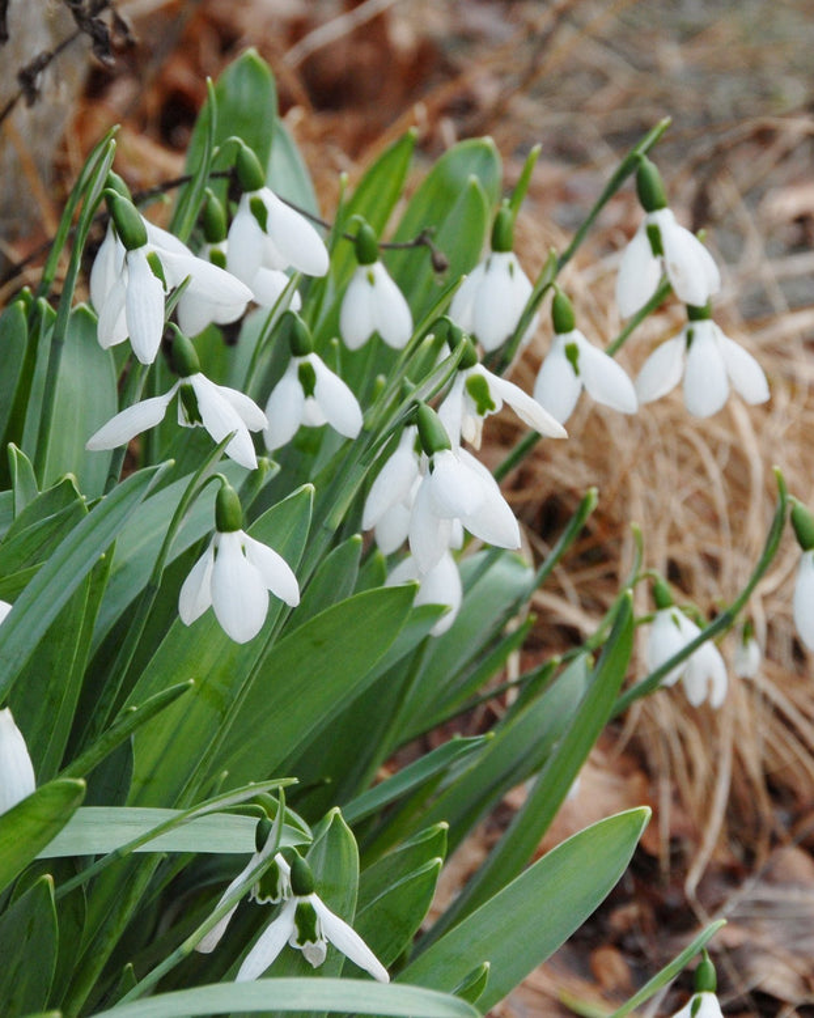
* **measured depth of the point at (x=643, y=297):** 532 mm
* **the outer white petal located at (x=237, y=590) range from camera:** 418 mm
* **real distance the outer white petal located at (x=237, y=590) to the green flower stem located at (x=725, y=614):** 171 mm
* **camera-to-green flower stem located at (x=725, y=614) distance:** 539 mm
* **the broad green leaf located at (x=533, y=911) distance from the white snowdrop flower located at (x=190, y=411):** 140 mm
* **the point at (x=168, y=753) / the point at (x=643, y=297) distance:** 174 mm
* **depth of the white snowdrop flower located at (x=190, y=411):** 442 mm
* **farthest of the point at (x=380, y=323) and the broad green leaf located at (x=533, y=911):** The point at (x=380, y=323)
